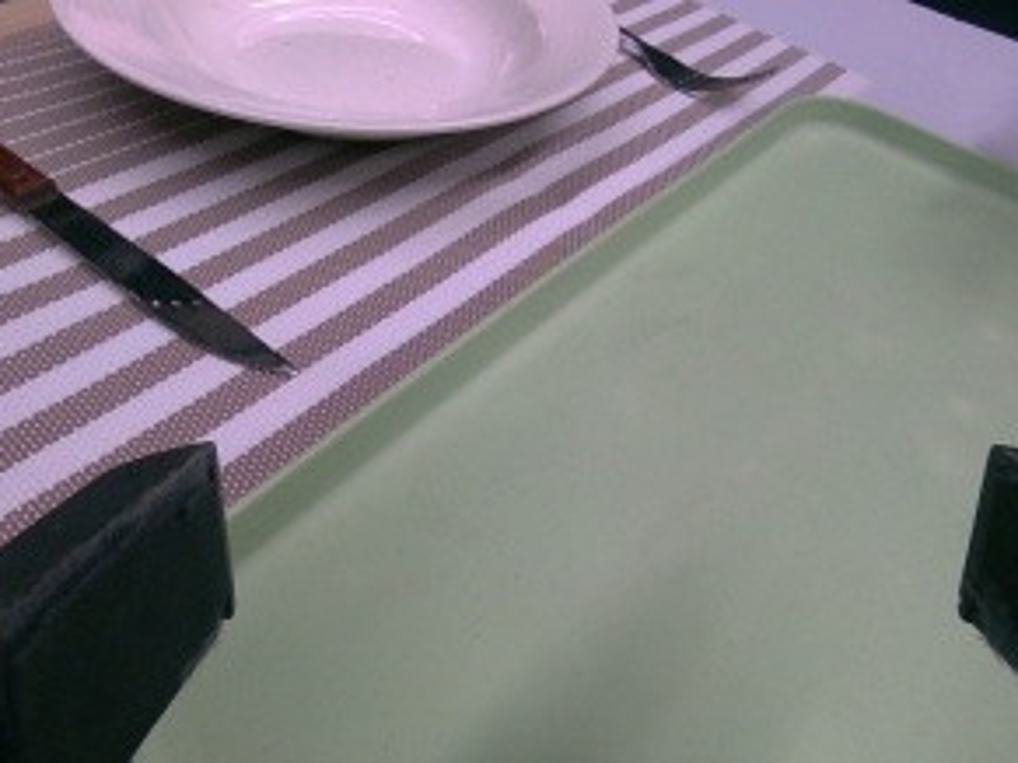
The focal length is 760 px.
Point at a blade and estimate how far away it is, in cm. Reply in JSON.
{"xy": [169, 299], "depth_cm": 22.1}
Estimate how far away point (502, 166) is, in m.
0.293
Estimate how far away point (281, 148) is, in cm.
28.0
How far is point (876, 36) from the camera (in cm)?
43.0
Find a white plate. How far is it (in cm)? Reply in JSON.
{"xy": [344, 68], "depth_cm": 31.1}
